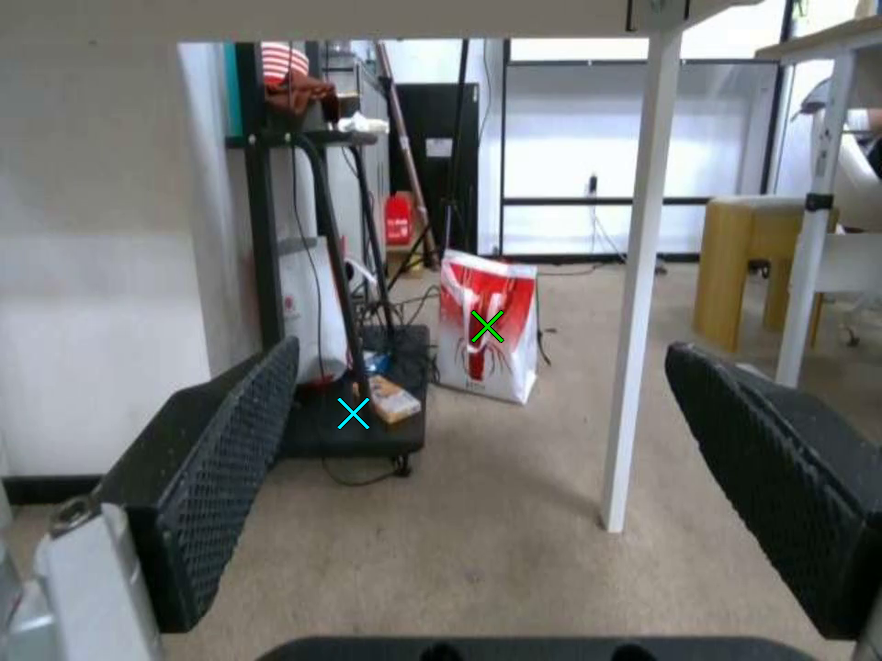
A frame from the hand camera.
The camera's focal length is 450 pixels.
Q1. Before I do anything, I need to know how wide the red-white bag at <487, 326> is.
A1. around 0.31 meters

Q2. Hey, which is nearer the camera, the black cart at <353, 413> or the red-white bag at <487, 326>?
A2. the black cart

